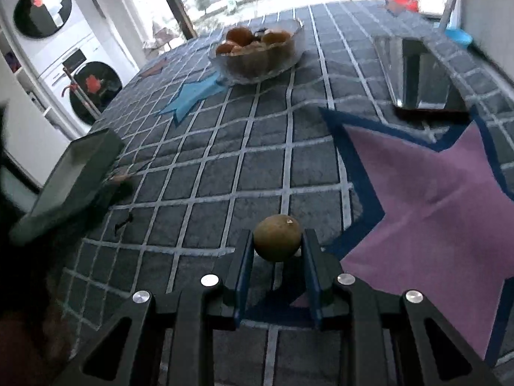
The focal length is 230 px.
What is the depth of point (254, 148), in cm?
18.8
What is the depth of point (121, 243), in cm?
17.0
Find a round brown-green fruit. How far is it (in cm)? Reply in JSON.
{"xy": [277, 234], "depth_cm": 10.5}
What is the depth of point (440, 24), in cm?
102.2
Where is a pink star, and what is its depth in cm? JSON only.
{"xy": [442, 185], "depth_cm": 11.6}
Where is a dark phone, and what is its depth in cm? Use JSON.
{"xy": [420, 77], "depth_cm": 17.6}
